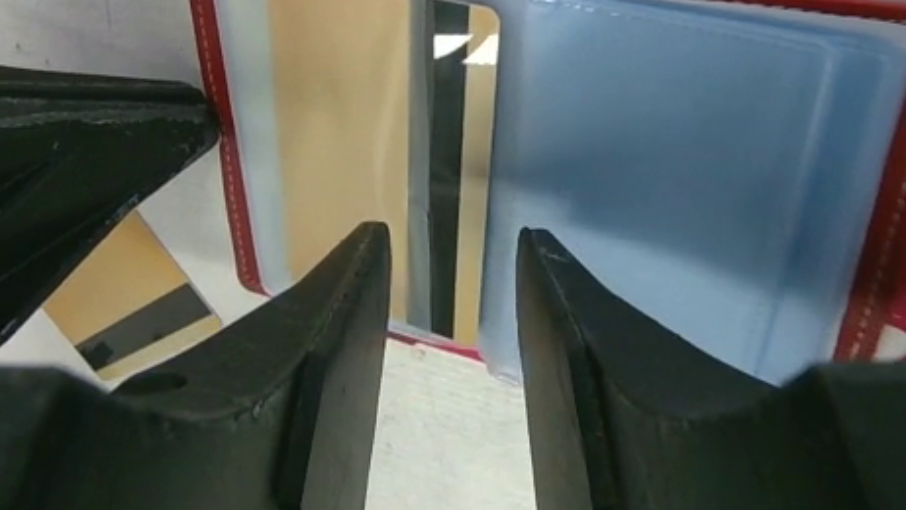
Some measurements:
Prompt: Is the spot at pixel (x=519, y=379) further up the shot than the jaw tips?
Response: No

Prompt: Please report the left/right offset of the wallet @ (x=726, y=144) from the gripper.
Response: Right by 2 inches

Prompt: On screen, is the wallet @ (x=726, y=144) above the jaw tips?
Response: Yes

